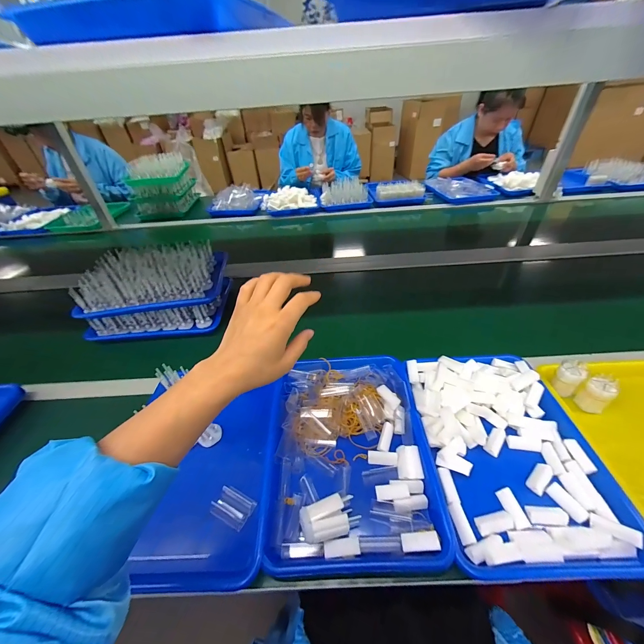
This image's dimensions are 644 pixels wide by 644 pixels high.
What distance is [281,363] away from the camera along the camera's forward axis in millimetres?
288

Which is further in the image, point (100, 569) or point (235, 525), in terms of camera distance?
point (235, 525)

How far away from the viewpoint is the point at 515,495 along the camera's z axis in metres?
0.391

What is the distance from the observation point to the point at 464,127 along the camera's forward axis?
1584 mm

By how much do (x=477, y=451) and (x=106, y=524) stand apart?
1.549ft

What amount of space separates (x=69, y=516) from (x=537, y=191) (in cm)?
176.9

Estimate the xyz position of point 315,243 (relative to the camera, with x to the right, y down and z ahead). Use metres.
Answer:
(-0.049, -0.570, 2.023)

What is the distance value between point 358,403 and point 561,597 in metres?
0.582

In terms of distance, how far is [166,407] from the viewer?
0.239m

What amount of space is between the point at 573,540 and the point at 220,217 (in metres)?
1.562

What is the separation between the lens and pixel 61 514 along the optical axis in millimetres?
185

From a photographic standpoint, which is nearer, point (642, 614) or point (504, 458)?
point (504, 458)

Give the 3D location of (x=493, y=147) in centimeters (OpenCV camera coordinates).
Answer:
(104.3, -106.0, 168.8)

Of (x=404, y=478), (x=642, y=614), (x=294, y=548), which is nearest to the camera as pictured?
(x=294, y=548)

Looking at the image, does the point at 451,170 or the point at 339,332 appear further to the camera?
the point at 451,170

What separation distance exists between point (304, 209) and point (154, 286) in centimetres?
84.9

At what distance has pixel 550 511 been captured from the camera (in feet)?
1.224

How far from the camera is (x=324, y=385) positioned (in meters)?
0.535

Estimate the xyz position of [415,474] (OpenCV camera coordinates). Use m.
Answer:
(0.139, 0.227, 0.412)

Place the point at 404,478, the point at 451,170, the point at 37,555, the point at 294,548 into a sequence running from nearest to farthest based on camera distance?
1. the point at 37,555
2. the point at 294,548
3. the point at 404,478
4. the point at 451,170

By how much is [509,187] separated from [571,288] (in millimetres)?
933

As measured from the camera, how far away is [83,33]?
0.288 metres

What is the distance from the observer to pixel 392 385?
0.526m
